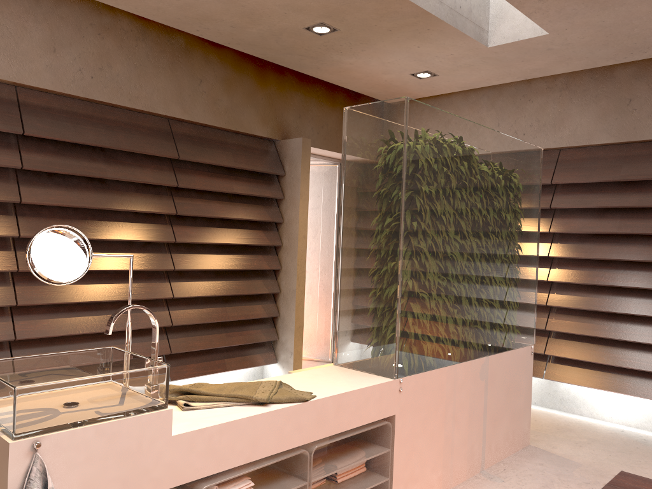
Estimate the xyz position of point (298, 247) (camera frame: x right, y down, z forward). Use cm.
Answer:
(-22, 2, 444)

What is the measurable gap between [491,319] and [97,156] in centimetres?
253

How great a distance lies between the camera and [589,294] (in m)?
4.21

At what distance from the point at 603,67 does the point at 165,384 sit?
4.02 metres

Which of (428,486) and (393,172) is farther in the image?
(428,486)

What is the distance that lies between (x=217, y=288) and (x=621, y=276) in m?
2.91

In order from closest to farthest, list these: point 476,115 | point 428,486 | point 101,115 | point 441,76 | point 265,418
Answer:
point 265,418
point 428,486
point 101,115
point 441,76
point 476,115

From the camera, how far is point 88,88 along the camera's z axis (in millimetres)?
3441

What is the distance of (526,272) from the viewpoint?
3.32 m

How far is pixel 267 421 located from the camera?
6.14ft

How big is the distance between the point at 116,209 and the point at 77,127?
54cm

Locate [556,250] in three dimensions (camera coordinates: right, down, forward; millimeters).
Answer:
(1775, 47, 4355)

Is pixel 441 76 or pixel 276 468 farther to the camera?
pixel 441 76

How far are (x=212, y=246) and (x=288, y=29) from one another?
5.28 ft

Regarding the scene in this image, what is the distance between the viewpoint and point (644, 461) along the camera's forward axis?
3227 millimetres

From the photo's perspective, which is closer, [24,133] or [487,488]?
[487,488]

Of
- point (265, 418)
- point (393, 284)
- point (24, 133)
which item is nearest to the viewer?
point (265, 418)

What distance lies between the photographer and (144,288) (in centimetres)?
371

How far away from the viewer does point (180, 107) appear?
3.91m

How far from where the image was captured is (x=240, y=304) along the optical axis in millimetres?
4329

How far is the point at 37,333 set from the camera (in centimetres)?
320

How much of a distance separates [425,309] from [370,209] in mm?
514

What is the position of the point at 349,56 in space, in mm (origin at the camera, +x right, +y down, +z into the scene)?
(165, -1327, 3997)
